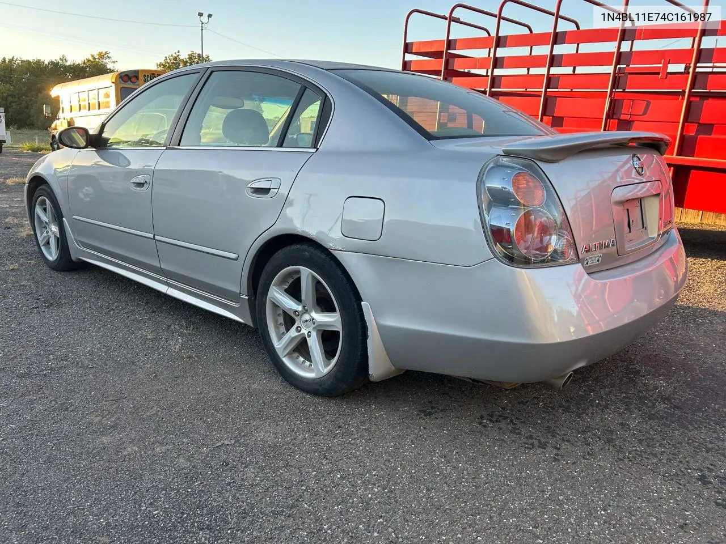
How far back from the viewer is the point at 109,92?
16016mm

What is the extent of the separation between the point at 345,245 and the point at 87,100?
1848 cm

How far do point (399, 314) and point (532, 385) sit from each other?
100 cm

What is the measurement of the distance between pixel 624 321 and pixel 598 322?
174 millimetres

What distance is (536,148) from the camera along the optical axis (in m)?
1.98

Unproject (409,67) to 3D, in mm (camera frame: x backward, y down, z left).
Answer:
(-6668, -2437, -551)

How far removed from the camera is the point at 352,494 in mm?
1960

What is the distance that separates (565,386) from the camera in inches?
109

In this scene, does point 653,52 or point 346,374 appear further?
point 653,52

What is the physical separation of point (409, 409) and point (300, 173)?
3.85 ft

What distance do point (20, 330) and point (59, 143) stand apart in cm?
144

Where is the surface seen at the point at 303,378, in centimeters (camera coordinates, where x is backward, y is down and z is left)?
(-263, 50, 28)

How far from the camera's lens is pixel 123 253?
143 inches

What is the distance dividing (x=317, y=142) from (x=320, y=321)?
32.2 inches

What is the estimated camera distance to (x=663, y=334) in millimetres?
3463

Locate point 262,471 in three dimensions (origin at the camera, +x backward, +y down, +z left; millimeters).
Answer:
(-2084, 743, 375)

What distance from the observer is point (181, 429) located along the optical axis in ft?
7.68

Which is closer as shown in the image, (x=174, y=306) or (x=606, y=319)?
(x=606, y=319)

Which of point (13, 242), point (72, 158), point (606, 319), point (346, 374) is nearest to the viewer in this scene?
point (606, 319)

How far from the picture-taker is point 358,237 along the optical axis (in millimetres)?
2248

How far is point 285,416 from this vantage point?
2.46 m

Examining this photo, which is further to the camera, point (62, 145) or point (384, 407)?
point (62, 145)

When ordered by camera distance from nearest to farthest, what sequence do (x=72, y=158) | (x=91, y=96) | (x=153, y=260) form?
(x=153, y=260)
(x=72, y=158)
(x=91, y=96)
